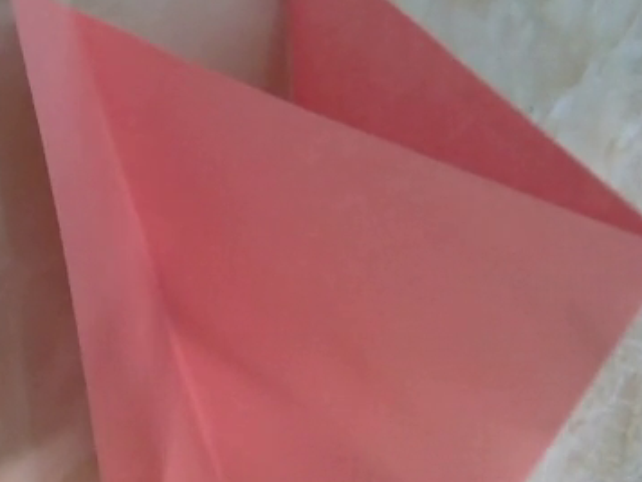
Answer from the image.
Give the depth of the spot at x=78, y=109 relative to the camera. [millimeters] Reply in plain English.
In this image, the depth of the spot at x=78, y=109 is roughly 93 mm.
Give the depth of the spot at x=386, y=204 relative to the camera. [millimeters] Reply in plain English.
In this image, the depth of the spot at x=386, y=204 is roughly 96 mm.
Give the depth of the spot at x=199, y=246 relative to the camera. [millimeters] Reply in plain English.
In this image, the depth of the spot at x=199, y=246 is roughly 103 mm.
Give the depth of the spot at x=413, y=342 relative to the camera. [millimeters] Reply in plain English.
In this image, the depth of the spot at x=413, y=342 is roughly 99 mm.
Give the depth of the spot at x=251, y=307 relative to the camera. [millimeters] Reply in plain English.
In this image, the depth of the spot at x=251, y=307 is roughly 104 mm.
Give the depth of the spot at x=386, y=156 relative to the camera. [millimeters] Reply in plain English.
In this image, the depth of the spot at x=386, y=156 is roughly 94 mm.
